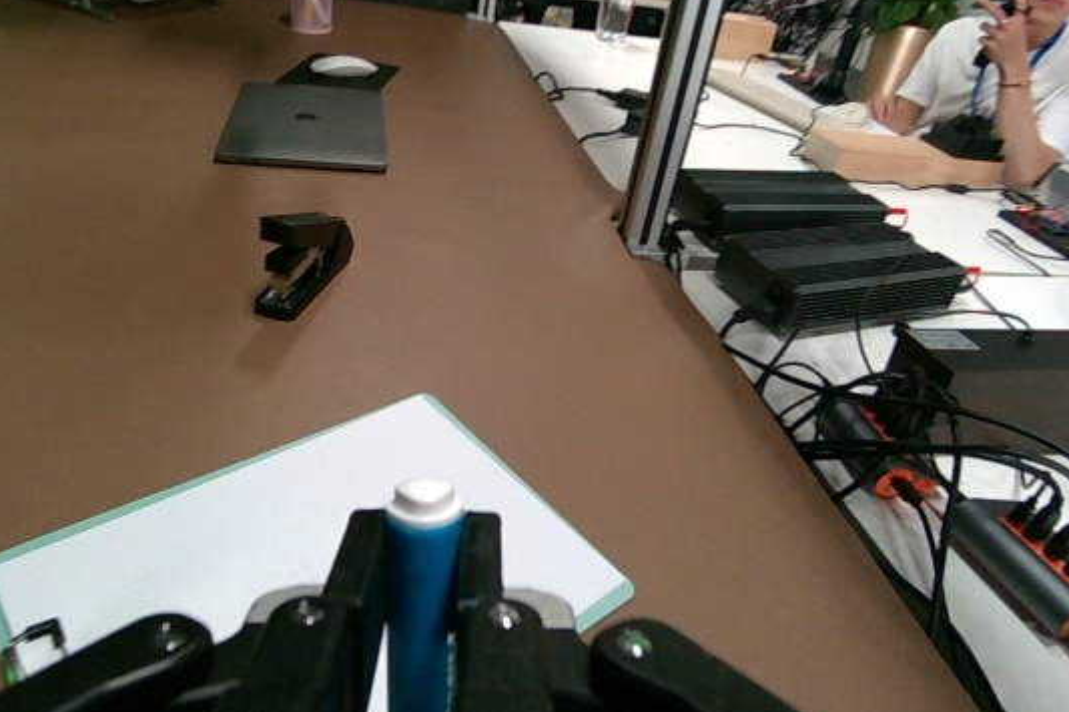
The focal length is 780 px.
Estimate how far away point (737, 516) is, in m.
0.535
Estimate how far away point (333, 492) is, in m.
0.503
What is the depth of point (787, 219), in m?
0.912
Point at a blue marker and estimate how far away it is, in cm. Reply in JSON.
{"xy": [424, 512], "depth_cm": 14.2}
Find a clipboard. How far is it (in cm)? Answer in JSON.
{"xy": [241, 532], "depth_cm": 46.5}
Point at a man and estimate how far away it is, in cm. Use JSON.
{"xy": [1051, 61], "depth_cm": 162.1}
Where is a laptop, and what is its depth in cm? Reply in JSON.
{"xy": [281, 125], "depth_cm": 104.5}
